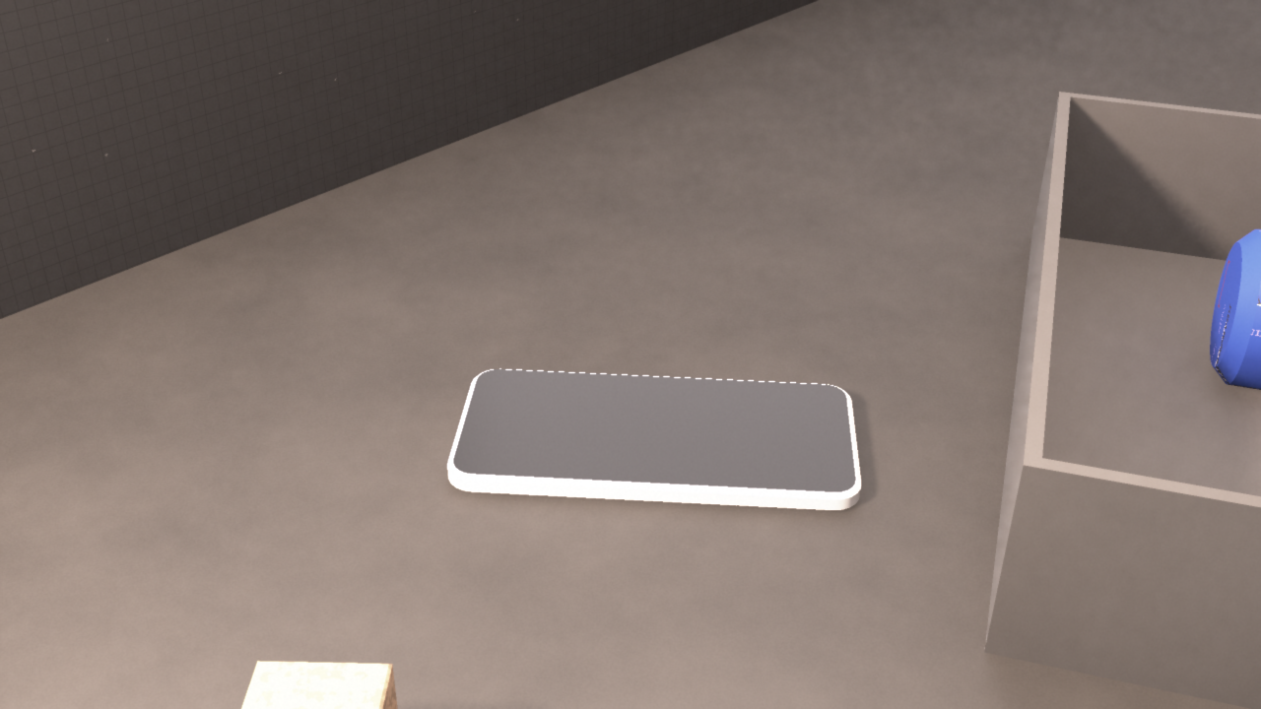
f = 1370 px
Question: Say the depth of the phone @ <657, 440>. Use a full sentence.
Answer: The phone @ <657, 440> appears at a camera distance of 51.7 centimetres.

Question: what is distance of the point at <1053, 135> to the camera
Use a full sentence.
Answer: The camera is separated from the point at <1053, 135> by 61.4 centimetres.

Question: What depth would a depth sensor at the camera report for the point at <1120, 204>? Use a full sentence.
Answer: In this image, the depth of the point at <1120, 204> is roughly 65.3 centimetres.

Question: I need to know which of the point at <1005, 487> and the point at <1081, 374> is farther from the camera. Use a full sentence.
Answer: Of the pair the point at <1005, 487> and the point at <1081, 374>, the one farther out is the point at <1081, 374>.

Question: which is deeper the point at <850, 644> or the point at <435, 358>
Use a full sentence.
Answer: Out of the point at <850, 644> and the point at <435, 358>, the one further from the camera is the point at <435, 358>.

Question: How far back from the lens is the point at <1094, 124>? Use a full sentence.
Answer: The estimated depth of the point at <1094, 124> from the camera is 63.7 centimetres.

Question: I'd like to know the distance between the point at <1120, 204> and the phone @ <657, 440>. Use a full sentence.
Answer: In the real scene, the point at <1120, 204> and the phone @ <657, 440> are separated by 28.1 centimetres, point to point.

